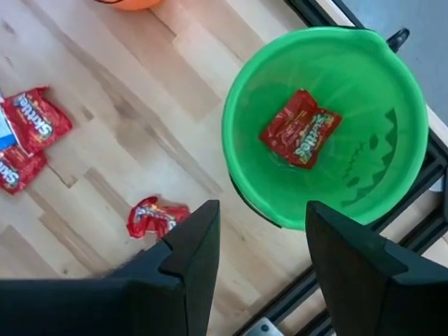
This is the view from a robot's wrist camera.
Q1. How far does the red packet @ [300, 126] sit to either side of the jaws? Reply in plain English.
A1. Something like 5.8 centimeters to the right.

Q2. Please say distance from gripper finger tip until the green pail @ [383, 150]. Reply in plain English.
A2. Estimated at 22.0 centimeters.

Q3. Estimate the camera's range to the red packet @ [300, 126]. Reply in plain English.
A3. The red packet @ [300, 126] sits about 36.0 centimeters away.

